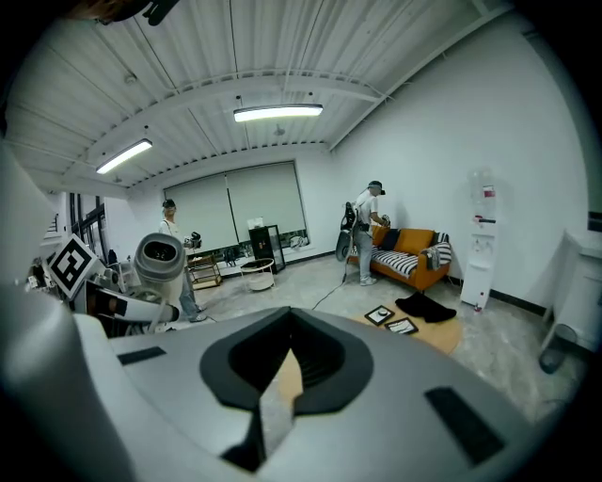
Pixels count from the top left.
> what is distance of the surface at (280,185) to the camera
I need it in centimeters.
330.2 centimeters
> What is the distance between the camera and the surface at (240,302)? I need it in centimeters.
200.5 centimeters
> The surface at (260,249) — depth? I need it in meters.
2.946 meters
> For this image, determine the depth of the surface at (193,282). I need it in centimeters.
275.5 centimeters
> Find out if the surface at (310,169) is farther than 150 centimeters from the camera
Yes
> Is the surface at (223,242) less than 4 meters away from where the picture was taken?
Yes
